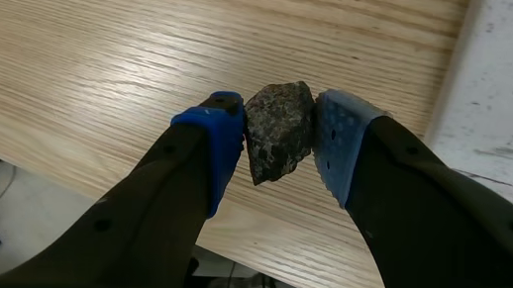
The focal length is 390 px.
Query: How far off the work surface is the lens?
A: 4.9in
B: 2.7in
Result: A
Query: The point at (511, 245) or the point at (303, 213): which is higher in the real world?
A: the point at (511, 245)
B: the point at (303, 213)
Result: A
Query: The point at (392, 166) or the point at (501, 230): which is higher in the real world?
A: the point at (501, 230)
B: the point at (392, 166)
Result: A
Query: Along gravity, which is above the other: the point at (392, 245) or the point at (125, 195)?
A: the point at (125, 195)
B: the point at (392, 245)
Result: A
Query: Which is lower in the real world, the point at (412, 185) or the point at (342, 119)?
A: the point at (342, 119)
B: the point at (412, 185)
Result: A
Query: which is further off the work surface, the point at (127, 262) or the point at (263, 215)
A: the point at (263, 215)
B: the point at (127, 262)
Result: B
